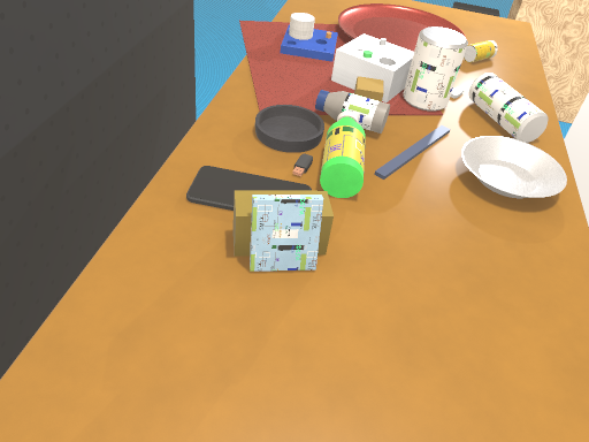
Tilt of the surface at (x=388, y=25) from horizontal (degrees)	0 deg
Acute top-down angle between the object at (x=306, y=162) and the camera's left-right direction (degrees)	69 deg
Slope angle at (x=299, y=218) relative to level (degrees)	76 deg
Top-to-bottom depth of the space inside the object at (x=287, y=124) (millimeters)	16 millimeters
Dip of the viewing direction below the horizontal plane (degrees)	41 deg
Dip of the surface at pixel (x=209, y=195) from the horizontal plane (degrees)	2 deg
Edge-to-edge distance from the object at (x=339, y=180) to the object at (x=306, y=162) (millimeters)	17 millimeters
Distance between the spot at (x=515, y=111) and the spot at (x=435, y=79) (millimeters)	127 millimeters
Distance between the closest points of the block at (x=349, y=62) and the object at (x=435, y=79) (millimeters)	7 millimeters
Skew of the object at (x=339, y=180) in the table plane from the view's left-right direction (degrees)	83 deg
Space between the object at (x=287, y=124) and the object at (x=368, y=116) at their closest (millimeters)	13 millimeters
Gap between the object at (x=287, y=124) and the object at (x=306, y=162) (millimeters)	13 millimeters
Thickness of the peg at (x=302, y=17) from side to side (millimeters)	44 millimeters
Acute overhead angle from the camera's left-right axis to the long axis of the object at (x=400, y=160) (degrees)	49 deg
